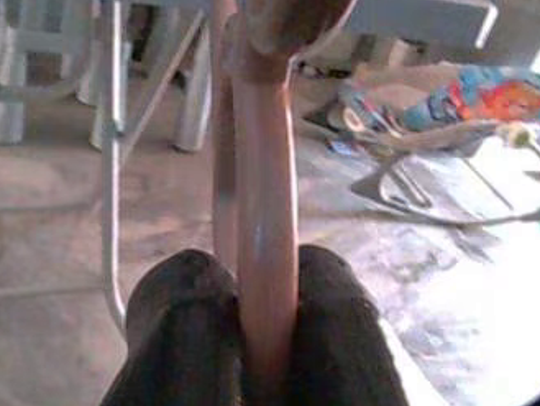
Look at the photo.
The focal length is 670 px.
<question>Find the real distance, not the image one, between the point at 53,372 and the point at 13,92. Measure in mm. No need to be exact. Answer in JSON.</question>
<answer>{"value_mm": 441}</answer>
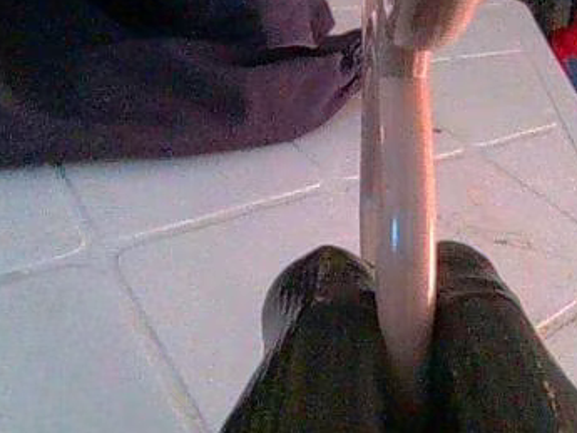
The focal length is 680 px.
<question>Find the real distance, not the image one, between the point at 168,224 and the point at 276,395. Measure in mm. No need to be exact. Answer in JSON.</question>
<answer>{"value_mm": 178}</answer>
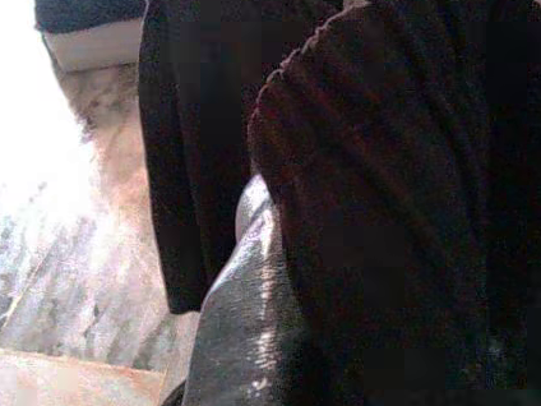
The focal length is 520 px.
<question>Find the real distance, not the image one, between the point at 40,324 and the point at 87,96. Measure in mm. No need to be exact. Answer in JSON.</question>
<answer>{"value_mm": 629}</answer>
